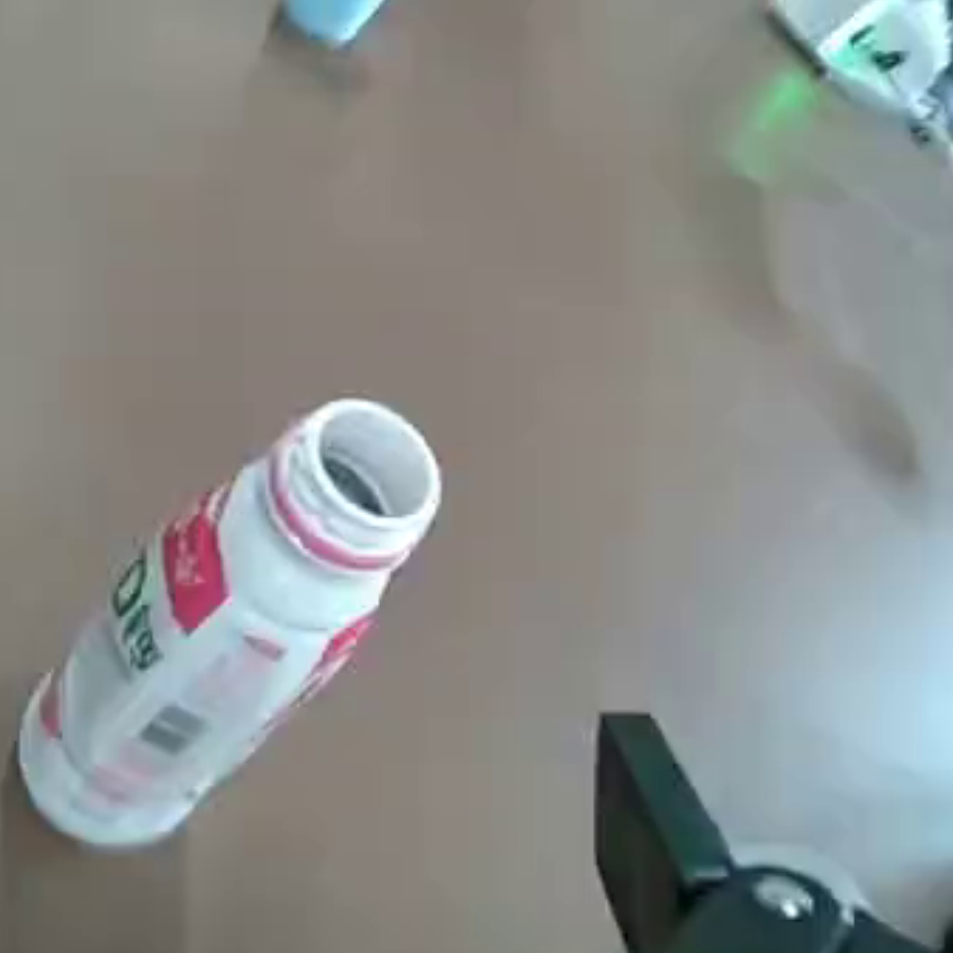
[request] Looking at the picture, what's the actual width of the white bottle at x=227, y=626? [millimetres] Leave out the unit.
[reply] 59
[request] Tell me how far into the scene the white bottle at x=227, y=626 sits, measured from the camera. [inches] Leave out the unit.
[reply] 10.5
